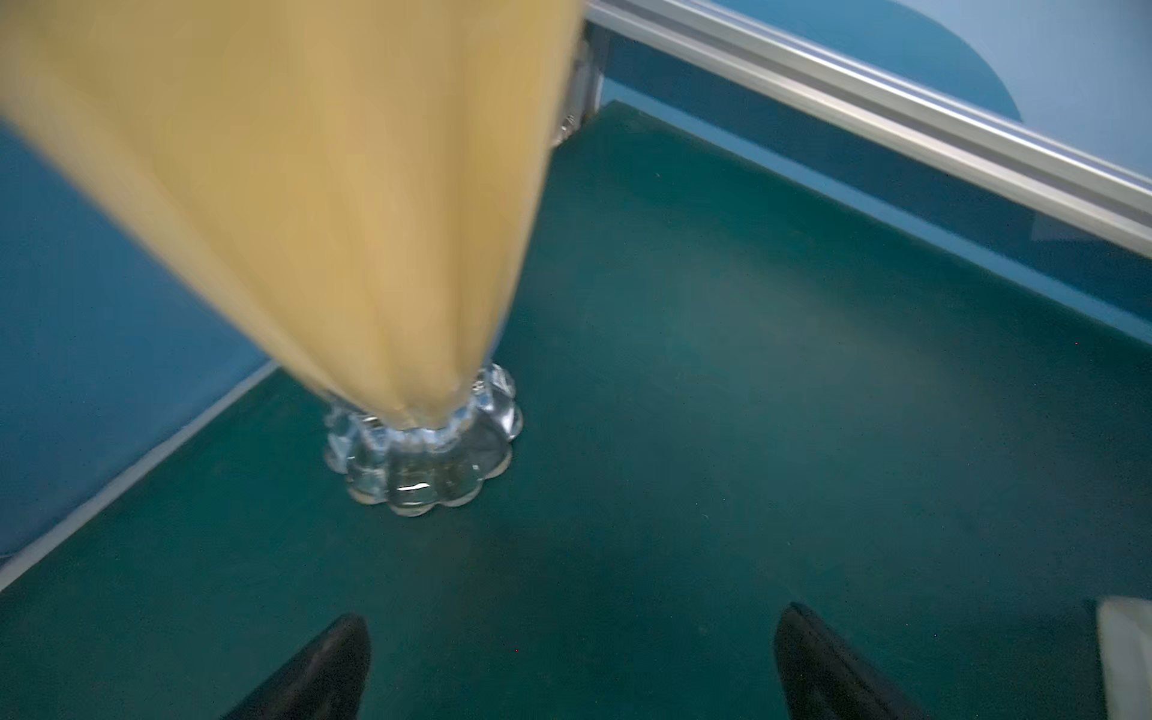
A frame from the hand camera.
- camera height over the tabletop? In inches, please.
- 7.2 in
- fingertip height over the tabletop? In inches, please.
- 3.0 in
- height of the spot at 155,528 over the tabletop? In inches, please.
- 0.0 in
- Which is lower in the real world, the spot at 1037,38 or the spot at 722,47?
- The spot at 722,47
